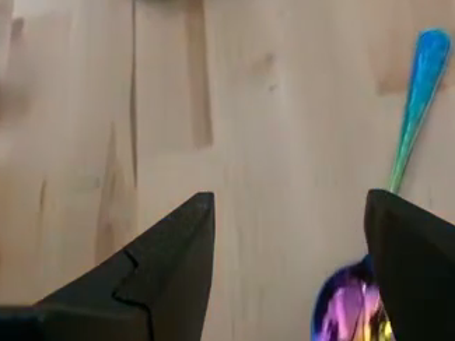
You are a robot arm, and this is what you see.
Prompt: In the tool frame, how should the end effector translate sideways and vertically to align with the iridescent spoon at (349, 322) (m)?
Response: right by 0.030 m; down by 0.080 m

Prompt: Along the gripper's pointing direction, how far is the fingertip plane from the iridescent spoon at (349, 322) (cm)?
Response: 4.9 cm

